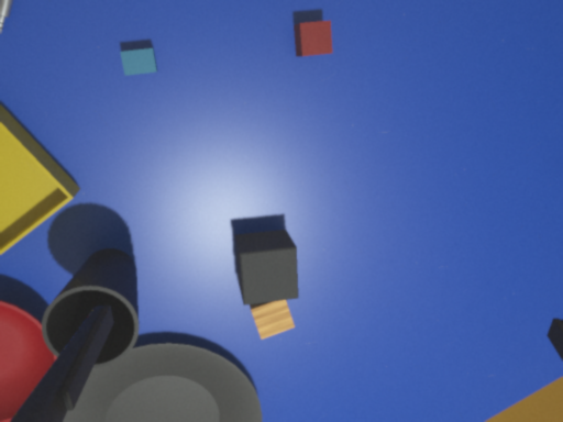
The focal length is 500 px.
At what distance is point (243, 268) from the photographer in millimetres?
429

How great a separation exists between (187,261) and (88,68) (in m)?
0.188

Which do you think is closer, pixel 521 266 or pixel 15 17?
pixel 15 17

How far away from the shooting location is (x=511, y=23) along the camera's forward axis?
0.462m

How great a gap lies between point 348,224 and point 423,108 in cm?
13.1

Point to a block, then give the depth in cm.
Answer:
(266, 266), 43.3 cm

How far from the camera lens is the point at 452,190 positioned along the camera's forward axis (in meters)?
0.501

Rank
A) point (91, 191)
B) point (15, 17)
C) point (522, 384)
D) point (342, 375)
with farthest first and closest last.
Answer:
point (522, 384)
point (342, 375)
point (91, 191)
point (15, 17)

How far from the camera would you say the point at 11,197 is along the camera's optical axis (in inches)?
16.62

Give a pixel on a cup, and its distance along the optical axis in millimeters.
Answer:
(76, 307), 417 millimeters

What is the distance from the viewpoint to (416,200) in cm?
49.7

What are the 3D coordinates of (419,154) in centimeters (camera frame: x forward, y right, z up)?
(48.3, 13.3, 5.5)

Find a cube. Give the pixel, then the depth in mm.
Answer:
[312,39], 408 mm

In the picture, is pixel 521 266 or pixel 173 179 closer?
pixel 173 179

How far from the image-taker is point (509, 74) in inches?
18.75

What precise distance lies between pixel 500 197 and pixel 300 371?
27.6 cm

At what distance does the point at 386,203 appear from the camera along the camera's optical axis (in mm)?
492

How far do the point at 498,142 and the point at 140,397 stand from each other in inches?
17.21

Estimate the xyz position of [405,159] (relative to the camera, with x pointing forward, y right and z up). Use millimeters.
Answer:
(482, 119, 49)

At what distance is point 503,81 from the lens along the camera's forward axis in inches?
18.79
